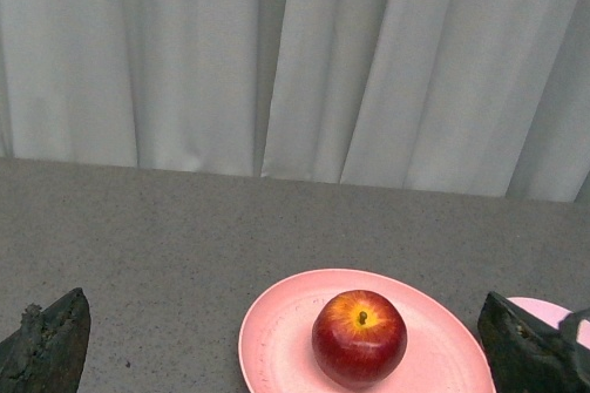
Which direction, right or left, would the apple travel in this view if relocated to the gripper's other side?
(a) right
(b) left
b
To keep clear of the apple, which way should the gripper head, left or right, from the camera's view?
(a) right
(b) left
b
